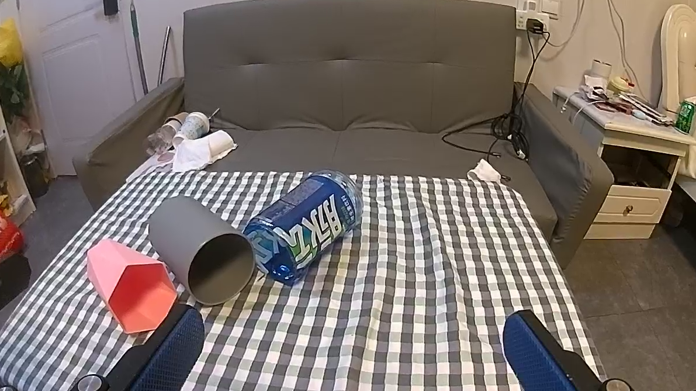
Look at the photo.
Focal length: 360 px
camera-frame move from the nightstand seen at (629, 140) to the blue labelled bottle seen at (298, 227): 91.9 cm left, 22.5 cm down and 58.7 cm back
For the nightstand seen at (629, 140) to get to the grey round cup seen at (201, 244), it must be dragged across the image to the left.
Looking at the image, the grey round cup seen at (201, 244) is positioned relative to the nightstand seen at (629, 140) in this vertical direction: down.
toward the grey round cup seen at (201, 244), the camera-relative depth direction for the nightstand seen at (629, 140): closer
